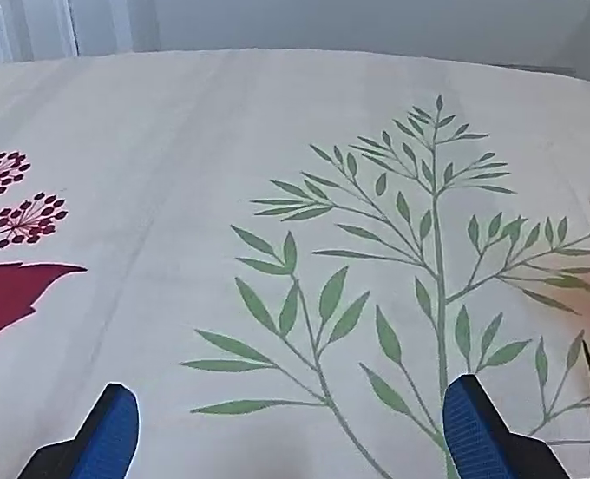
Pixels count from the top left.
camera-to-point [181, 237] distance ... 22.8 centimetres
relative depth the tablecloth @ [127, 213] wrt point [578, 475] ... 10.3 centimetres
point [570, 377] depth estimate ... 16.8 centimetres
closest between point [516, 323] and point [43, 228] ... point [516, 323]
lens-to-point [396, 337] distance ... 18.5 centimetres
